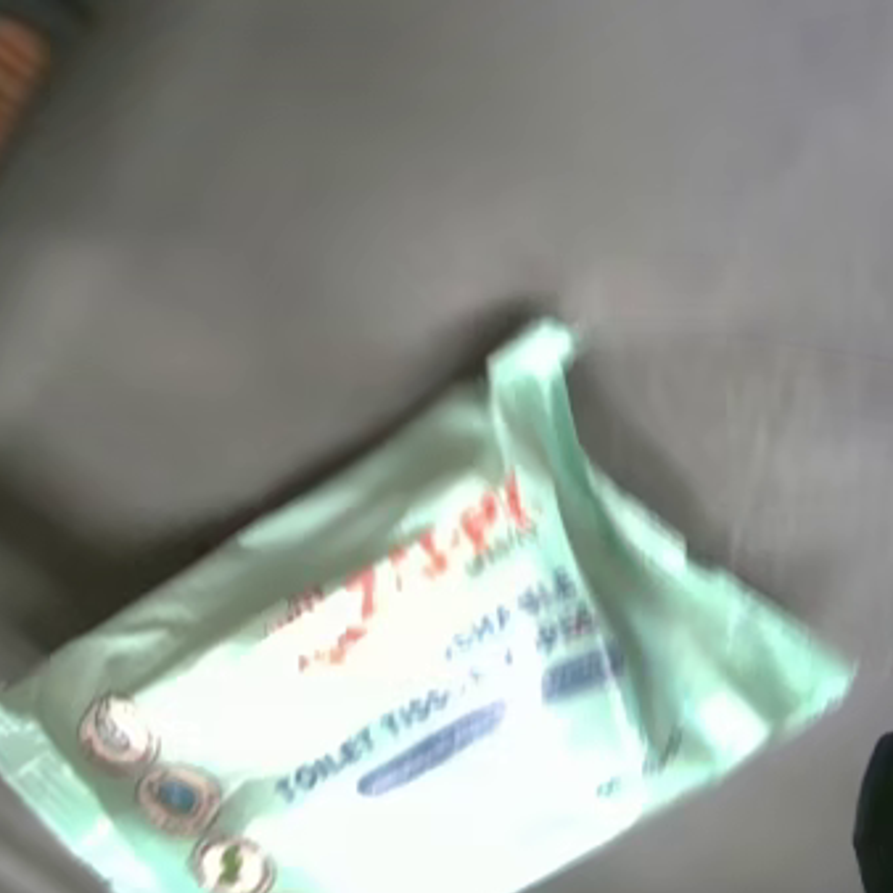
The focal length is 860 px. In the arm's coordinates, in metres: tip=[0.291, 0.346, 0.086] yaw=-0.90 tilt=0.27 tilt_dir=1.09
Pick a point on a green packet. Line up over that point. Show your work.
Green packet: pixel (450, 672)
Going straight down, the gripper lands at: (417, 628)
Error right in the picture ≈ 0.005 m
Error up in the picture ≈ -0.008 m
Picture right, in the arm's axes = (cos(yaw), sin(yaw)) = (cos(-0.90), sin(-0.90)) = (0.622, -0.783)
Picture up, in the arm's axes = (-sin(yaw), cos(yaw)) = (0.783, 0.622)
Move = error right × picture right + error up × picture up = 0.005 × (0.622, -0.783) + (-0.008) × (0.783, 0.622) = (-0.003, -0.009) m
Target = tip + move = (0.291, 0.346) + (-0.003, -0.009) = (0.288, 0.337) m
Length of the move = √((-0.003)² + (-0.009)²) = 0.009 m
Lined up already (within 0.02 m)? 0.009 < 0.02, so yes
